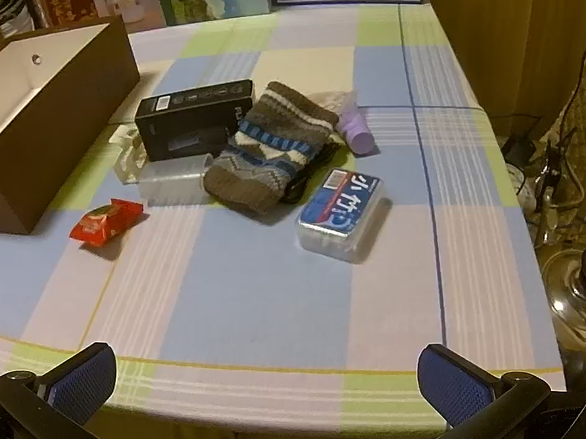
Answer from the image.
After a horizontal flip of this frame, like a selfie preview, where would the black box @ (184, 123) appear: right or left? right
Turning the camera which way, right or left, would succeed in moving the black box @ (184, 123) toward the centre of the frame? left
